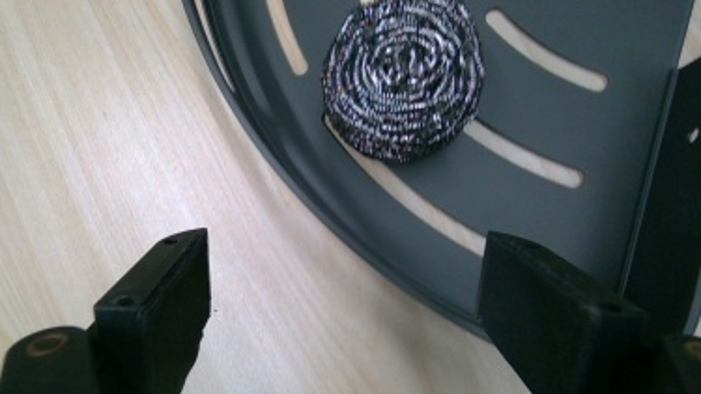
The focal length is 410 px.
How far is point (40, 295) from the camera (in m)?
0.20
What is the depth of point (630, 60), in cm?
16.2
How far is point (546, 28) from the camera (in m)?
0.17
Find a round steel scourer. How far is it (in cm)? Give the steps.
Location: (402, 77)
Edge pixels: (322, 81), (481, 81)
Size in pixels = 481 - 322 = 159 px
Actual size ≈ 5.5 cm
Depth = focal length * actual size / size in pixels = 410 * 5.5 / 159 = 14.2 cm
